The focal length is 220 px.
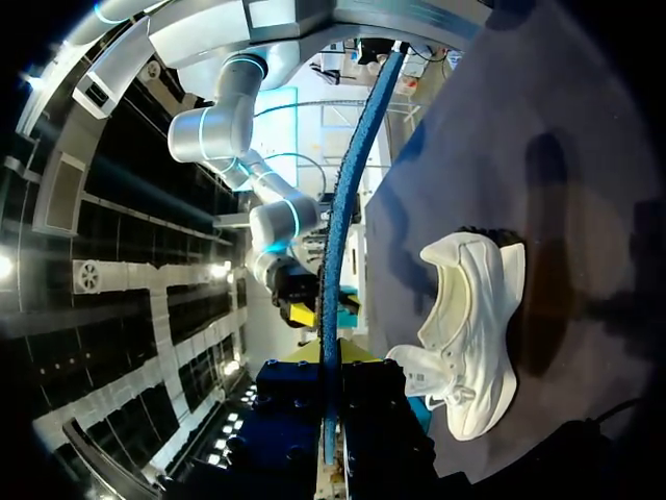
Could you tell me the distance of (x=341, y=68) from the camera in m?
2.016

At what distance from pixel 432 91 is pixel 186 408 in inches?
284.09

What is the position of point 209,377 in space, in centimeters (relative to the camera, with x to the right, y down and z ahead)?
(-350.9, 352.5, 492.1)

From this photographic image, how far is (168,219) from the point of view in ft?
12.643

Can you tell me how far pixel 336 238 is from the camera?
0.079m

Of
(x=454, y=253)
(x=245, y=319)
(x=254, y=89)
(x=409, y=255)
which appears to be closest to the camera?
(x=454, y=253)

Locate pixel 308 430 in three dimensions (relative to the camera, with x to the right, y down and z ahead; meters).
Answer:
(-0.007, 0.057, 0.055)

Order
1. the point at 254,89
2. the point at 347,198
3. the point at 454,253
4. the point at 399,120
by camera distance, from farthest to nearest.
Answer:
the point at 399,120, the point at 254,89, the point at 454,253, the point at 347,198

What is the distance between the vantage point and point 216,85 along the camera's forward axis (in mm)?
351

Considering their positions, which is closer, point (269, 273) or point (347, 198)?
point (347, 198)

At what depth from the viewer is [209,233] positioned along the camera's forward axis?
5.558 metres

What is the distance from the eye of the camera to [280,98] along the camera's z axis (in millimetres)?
1686

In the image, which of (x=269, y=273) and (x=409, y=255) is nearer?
(x=269, y=273)

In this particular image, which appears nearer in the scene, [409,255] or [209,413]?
[409,255]

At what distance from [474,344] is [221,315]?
7119 millimetres

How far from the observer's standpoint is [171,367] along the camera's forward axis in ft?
11.496

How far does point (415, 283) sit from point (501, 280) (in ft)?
1.049

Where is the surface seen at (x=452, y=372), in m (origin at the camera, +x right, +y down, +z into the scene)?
(0.125, 0.122, 0.180)

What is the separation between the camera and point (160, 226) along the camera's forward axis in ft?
12.088

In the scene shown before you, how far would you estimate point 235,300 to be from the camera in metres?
6.486

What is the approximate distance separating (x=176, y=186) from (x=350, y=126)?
13.230ft

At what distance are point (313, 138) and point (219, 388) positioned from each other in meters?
7.124

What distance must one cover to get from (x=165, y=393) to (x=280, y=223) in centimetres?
534.5
